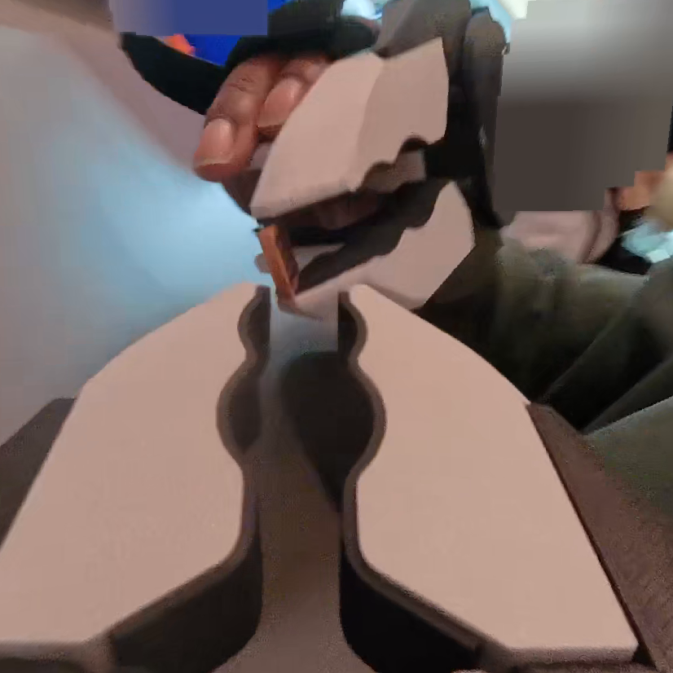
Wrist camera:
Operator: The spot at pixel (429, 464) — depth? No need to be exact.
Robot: 3 inches.
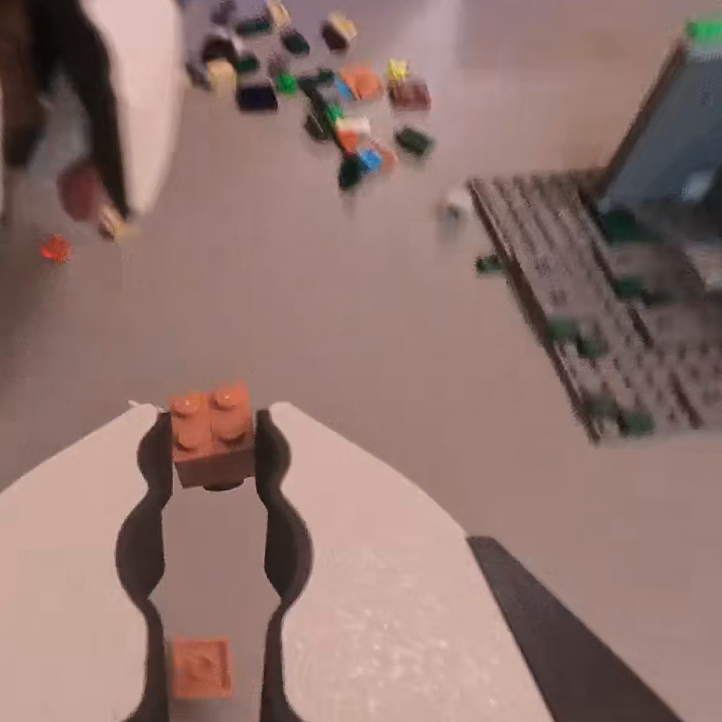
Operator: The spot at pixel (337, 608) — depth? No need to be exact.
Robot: 3 inches.
